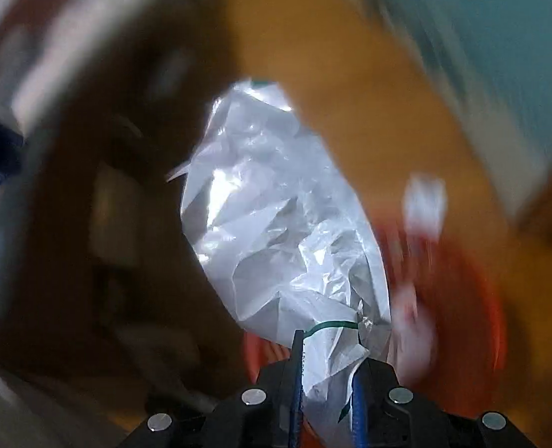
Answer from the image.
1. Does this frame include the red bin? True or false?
true
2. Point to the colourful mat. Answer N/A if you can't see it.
N/A
